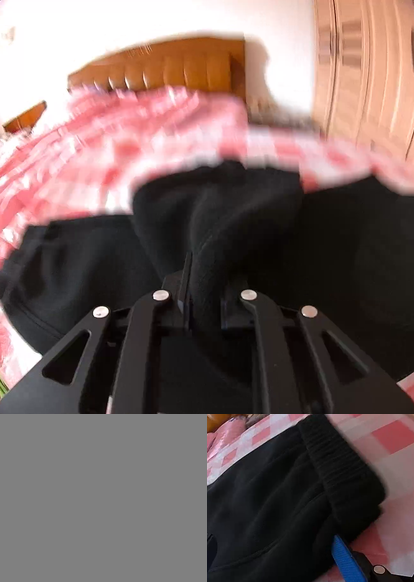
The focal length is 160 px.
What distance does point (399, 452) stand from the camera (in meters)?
0.195

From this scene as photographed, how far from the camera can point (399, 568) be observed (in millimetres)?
128

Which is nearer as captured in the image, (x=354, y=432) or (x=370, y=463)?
(x=370, y=463)

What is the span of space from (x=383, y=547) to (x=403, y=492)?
6.6 cm

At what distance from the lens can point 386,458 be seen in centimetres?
20.0

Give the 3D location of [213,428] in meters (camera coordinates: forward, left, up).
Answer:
(1.381, 0.981, 0.742)

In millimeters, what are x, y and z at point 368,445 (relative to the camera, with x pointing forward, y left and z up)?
(225, -90, 76)

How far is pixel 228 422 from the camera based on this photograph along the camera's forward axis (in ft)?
4.307

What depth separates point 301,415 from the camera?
37.8 cm

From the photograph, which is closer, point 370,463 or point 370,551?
point 370,551

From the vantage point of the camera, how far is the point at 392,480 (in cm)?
18.1

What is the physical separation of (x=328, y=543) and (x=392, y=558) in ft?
0.221

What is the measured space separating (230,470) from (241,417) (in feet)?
4.627

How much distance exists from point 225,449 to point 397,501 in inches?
21.06

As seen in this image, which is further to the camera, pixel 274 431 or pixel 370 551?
pixel 274 431

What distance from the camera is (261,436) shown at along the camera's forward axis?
0.413m

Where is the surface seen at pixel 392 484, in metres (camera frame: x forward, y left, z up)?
(0.178, -0.100, 0.014)

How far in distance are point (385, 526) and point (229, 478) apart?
0.280 m

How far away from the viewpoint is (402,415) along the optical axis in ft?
0.732

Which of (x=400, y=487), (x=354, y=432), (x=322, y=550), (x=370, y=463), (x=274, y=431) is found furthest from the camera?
(x=274, y=431)

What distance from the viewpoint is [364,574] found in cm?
7.6

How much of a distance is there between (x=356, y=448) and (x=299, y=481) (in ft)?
0.346

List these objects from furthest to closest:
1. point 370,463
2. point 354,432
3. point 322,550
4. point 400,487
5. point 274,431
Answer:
point 274,431
point 354,432
point 370,463
point 400,487
point 322,550
